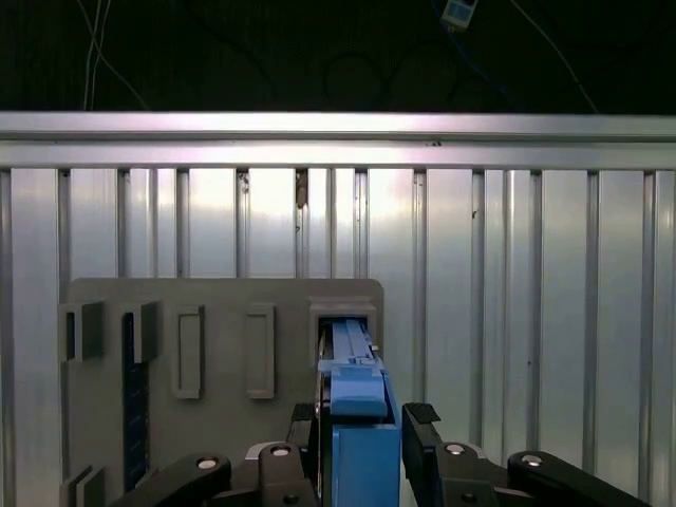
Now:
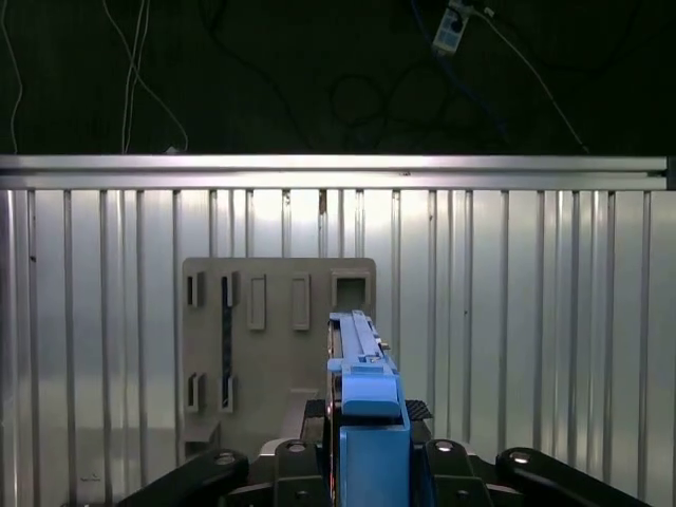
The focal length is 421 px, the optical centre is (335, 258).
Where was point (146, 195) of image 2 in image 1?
[13, 178]
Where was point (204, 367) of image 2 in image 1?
[105, 459]
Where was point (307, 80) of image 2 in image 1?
[297, 60]
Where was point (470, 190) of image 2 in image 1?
[538, 171]
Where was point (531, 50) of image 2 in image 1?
[554, 25]
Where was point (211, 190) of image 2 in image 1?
[121, 170]
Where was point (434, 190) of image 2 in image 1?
[480, 170]
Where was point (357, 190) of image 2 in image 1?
[357, 170]
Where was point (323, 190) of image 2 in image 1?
[303, 170]
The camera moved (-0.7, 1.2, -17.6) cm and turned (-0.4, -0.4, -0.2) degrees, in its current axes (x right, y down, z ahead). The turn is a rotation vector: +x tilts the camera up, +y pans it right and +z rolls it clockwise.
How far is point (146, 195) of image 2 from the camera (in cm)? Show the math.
In image 1: (13, 178)
Lens distortion: small
Corrected for the turn = (13, 178) rotated by (0.4, 0.4, 0.2) degrees = (17, 174)
Parallax in x = 17 - 146 = -129 px
Pixels from centre = 17 - 335 = -318 px
Depth = (focal length * move right - pixels from centre * move ahead) / parallax = (421 * (-0.7) - (-318) * (-17.6)) / (-129) = (-294.7 - 5596.8) / (-129) = -5891.5 / (-129) = 45.7 cm
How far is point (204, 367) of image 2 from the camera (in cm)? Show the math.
In image 1: (105, 459)
Lens distortion: small
Corrected for the turn = (105, 459) rotated by (0.4, 0.4, 0.2) degrees = (109, 454)
Parallax in x = 109 - 204 = -95 px
Pixels from centre = 109 - 335 = -226 px
Depth = (focal length * move right - pixels from centre * move ahead) / parallax = (421 * (-0.7) - (-226) * (-17.6)) / (-95) = (-294.7 - 3977.6) / (-95) = -4272.3 / (-95) = 45.0 cm
